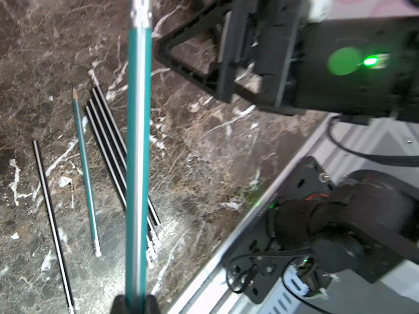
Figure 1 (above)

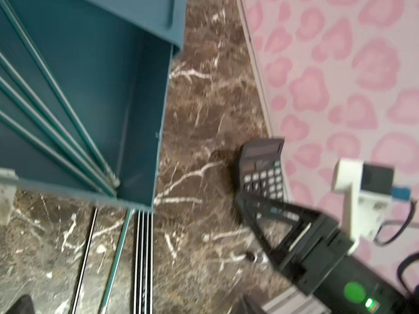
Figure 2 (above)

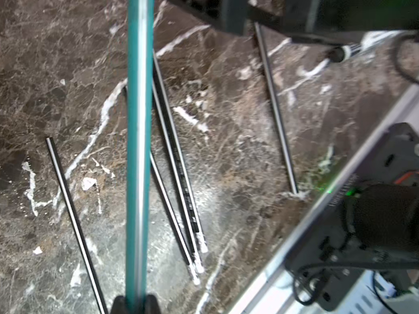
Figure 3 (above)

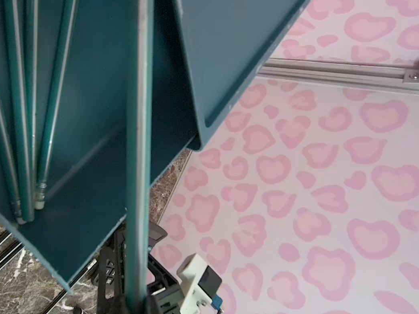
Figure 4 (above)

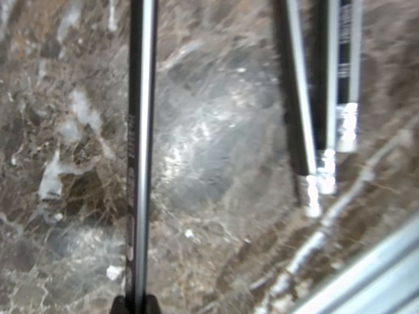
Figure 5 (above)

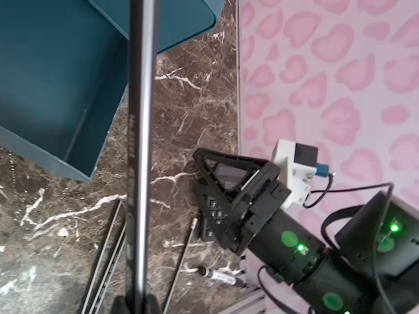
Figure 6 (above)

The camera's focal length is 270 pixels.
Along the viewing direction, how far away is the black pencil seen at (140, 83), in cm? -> 6.4 centimetres or so.
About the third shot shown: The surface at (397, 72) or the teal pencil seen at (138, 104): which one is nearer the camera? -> Looks like the teal pencil seen at (138, 104).
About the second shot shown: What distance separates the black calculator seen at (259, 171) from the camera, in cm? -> Looks like 54.9 centimetres.
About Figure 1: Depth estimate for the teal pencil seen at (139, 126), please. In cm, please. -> 8.3 centimetres or so.
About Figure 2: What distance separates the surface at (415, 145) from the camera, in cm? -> That's 57.0 centimetres.
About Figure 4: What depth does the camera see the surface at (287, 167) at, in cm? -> The depth is 67.4 centimetres.
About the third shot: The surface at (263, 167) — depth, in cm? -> Maybe 30.3 centimetres.
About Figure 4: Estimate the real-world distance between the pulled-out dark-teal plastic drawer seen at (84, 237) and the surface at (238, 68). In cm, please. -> I get 14.9 centimetres.
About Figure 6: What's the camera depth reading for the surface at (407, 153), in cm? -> It's 57.5 centimetres away.
